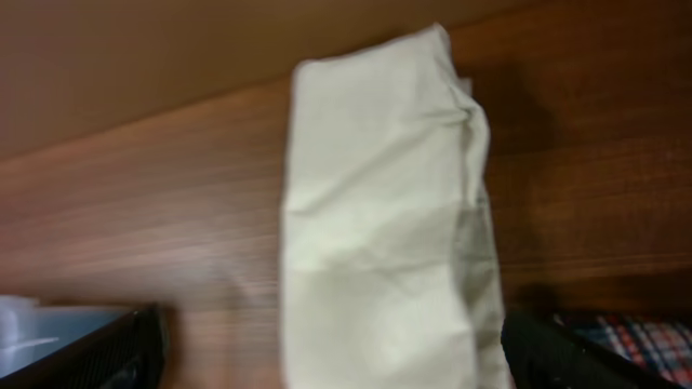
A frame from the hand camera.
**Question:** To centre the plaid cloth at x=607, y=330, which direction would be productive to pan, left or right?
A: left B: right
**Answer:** B: right

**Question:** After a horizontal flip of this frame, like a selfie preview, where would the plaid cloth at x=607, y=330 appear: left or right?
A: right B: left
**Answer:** B: left

